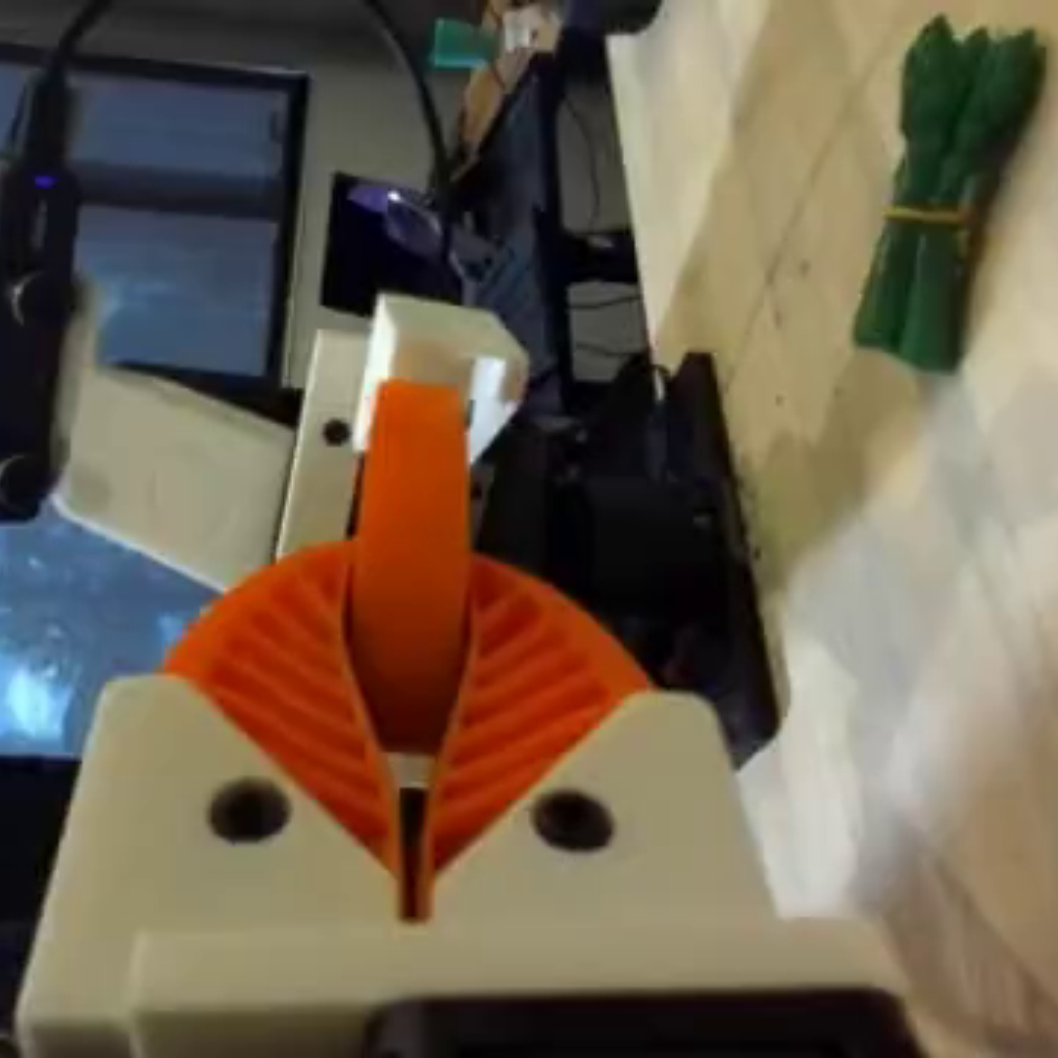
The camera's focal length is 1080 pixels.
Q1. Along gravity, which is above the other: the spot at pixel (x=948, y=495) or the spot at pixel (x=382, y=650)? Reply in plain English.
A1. The spot at pixel (x=382, y=650) is higher.

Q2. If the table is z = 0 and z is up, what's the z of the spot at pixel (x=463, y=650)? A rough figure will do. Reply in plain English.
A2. Its height is 18 cm.

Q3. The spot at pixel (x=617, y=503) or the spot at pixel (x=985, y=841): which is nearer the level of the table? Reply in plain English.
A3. The spot at pixel (x=985, y=841) is lower.

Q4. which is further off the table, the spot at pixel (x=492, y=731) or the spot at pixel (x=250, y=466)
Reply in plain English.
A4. It's the spot at pixel (x=250, y=466).

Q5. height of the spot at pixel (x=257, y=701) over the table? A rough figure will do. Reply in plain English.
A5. It's 20 cm up.

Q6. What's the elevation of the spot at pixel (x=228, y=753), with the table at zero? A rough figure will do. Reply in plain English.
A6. Its height is 20 cm.

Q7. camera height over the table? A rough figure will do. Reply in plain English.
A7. It's 20 cm up.

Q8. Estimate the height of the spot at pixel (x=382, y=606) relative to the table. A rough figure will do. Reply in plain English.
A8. Its height is 19 cm.

